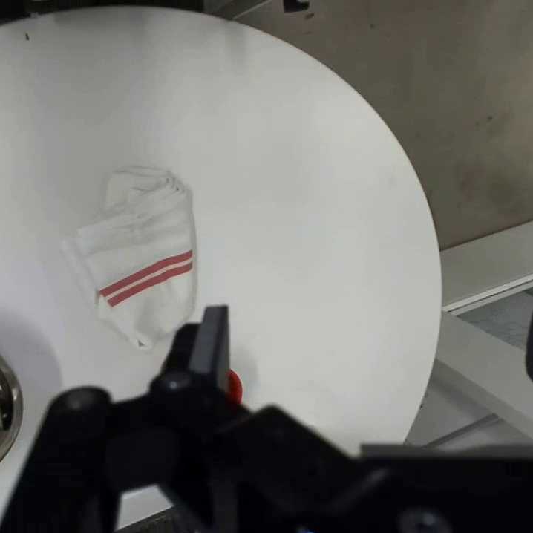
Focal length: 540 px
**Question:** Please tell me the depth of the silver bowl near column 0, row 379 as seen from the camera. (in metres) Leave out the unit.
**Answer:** 0.606

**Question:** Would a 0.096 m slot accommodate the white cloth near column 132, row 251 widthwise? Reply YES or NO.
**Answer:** NO

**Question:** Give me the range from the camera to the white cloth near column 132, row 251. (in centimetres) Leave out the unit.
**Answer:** 66.8

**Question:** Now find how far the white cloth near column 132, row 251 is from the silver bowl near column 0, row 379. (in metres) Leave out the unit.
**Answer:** 0.205

